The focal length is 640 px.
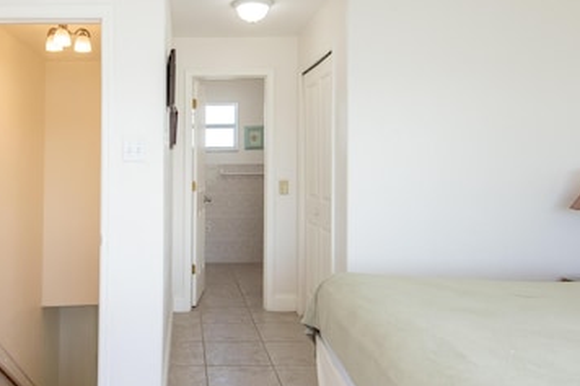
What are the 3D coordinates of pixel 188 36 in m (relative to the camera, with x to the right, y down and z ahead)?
(-0.80, -1.24, 5.28)

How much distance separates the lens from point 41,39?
16.7ft

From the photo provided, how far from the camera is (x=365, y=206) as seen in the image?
11.9ft

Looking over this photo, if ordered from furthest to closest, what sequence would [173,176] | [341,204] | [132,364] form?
[173,176] > [341,204] > [132,364]

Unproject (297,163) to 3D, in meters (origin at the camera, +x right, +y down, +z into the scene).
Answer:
(0.07, -0.24, 5.35)

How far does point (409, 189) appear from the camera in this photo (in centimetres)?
362

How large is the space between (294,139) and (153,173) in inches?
94.2

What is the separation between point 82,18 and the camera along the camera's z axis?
314cm

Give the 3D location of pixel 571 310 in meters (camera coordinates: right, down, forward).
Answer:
(0.94, 0.39, 2.03)

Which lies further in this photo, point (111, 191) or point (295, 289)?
point (295, 289)

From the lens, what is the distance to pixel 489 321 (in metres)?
1.85

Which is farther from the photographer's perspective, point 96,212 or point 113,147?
point 96,212

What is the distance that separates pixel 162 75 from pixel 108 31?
0.30 m

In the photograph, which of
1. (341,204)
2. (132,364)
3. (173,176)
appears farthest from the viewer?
(173,176)

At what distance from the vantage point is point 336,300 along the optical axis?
7.97ft

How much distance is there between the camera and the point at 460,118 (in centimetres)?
360

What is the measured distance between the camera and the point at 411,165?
362 centimetres

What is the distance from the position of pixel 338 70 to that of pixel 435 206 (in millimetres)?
1028

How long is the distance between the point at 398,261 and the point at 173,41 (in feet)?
9.15

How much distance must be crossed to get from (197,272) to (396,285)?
338 centimetres

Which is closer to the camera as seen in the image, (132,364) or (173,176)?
(132,364)

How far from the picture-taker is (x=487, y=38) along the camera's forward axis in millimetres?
3597

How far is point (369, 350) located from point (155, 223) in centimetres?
156
